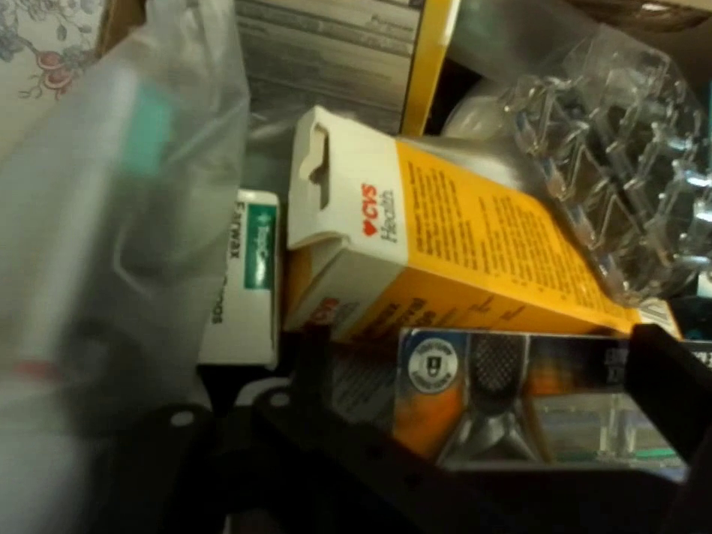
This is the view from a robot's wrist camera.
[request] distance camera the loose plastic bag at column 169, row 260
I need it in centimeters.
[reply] Maybe 12.0 centimetres.
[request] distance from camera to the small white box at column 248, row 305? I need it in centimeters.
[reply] Looks like 13.3 centimetres.
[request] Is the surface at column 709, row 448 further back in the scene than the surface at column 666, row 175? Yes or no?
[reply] No
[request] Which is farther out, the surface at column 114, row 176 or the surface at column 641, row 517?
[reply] The surface at column 114, row 176 is further away.
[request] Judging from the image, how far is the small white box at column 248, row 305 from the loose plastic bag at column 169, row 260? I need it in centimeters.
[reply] roughly 2.2 centimetres
